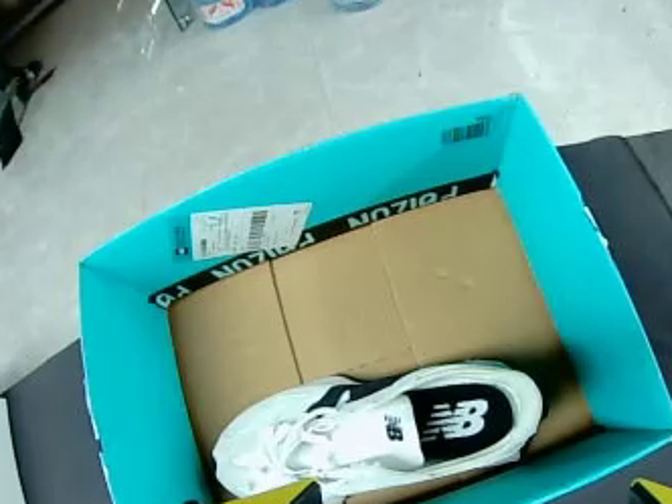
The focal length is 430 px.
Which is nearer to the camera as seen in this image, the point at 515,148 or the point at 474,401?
the point at 474,401

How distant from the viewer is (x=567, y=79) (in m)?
1.42

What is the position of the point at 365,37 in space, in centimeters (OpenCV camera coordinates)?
(5.7, -94.6, 172.2)

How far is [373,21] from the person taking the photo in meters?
1.76

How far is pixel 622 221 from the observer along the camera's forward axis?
0.39 meters

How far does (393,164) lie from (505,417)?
23.3 cm

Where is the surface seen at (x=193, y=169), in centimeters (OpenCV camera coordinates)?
(-58.9, -34.2, 163.5)

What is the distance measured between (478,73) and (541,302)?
140.3 centimetres

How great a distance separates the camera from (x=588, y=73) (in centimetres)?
141.5

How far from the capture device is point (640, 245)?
378 mm

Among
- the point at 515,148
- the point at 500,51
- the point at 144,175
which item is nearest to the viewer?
the point at 515,148

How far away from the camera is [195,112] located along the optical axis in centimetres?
177.2

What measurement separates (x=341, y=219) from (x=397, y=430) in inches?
8.46

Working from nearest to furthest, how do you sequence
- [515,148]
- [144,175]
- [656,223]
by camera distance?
1. [515,148]
2. [656,223]
3. [144,175]

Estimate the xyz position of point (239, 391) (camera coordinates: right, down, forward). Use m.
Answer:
(-0.105, 0.136, 0.417)

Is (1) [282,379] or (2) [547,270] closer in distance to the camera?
(2) [547,270]

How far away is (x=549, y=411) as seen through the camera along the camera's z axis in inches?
13.06

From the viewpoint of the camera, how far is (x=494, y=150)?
367mm

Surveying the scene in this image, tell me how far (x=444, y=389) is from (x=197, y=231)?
0.25 meters

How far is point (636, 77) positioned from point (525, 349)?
1.67 metres

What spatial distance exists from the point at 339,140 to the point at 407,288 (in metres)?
0.17

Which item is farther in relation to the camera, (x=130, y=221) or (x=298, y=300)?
(x=130, y=221)

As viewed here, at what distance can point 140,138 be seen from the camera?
1810mm
